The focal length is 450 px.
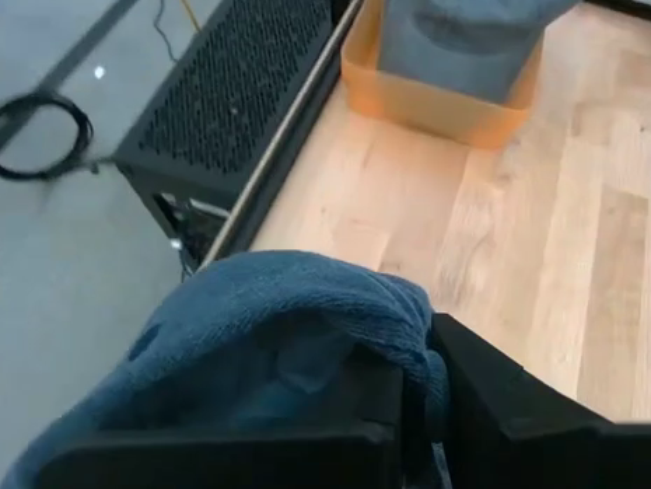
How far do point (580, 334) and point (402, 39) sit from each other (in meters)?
0.329

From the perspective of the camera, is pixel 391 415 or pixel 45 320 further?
pixel 45 320

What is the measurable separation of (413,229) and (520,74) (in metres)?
0.194

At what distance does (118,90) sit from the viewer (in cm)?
163.2

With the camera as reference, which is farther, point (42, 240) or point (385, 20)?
point (42, 240)

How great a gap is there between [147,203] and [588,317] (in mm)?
780

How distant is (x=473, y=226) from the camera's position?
0.419m

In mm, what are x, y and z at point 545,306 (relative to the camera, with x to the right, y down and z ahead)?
(195, 55, 384)

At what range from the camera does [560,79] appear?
0.502 meters

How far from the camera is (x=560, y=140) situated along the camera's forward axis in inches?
18.25

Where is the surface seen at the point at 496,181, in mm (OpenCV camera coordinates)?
(172, -63, 441)

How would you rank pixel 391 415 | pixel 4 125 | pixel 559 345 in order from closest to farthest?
pixel 391 415 → pixel 559 345 → pixel 4 125

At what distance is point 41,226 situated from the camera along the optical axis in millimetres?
1394

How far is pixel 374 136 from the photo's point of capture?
0.464m

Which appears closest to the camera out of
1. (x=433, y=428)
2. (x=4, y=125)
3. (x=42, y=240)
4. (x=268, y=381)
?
(x=433, y=428)

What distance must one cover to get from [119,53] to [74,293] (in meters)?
0.918

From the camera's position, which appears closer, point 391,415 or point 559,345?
point 391,415

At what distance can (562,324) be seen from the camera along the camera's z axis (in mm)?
377

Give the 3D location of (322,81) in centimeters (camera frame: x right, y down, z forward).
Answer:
(-0.2, -16.9, 47.6)

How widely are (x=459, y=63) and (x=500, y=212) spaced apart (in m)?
0.150

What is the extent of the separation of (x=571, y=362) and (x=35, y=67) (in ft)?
6.302

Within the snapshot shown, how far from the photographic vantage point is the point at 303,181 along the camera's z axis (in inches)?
17.35

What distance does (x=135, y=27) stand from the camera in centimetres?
176.7
